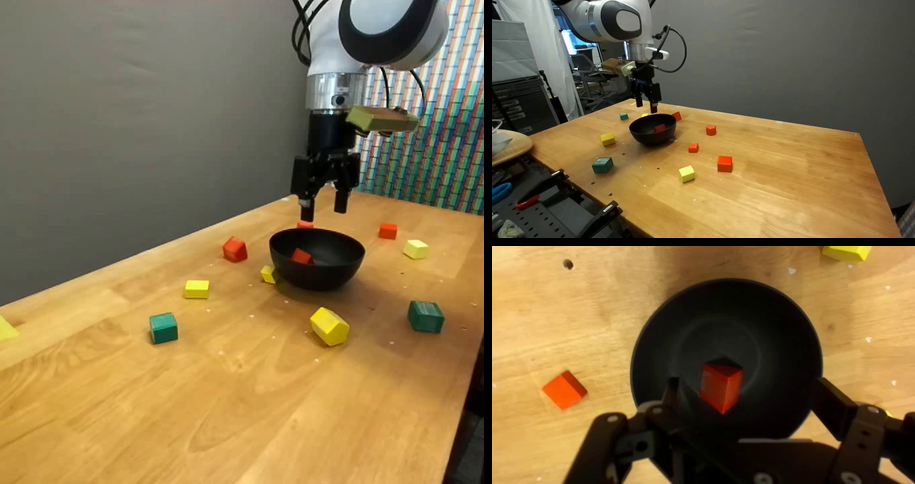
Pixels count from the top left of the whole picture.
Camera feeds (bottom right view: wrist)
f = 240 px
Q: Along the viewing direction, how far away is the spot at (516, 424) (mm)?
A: 285 millimetres.
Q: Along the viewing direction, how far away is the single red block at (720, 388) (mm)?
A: 256 millimetres.
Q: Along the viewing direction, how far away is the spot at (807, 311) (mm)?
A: 270 millimetres.
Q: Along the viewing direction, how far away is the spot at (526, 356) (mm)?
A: 262 millimetres.
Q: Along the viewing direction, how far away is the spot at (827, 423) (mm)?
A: 140 millimetres.
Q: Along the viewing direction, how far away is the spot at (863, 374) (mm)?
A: 296 millimetres.
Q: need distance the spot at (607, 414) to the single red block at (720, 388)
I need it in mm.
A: 161 millimetres.
